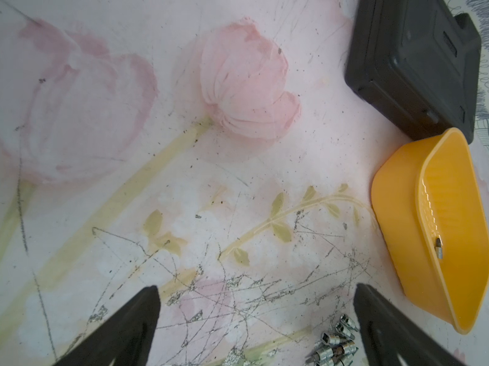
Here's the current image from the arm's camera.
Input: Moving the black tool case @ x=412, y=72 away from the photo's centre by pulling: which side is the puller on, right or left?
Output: Right.
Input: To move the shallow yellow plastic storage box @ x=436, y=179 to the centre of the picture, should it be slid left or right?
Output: Left.
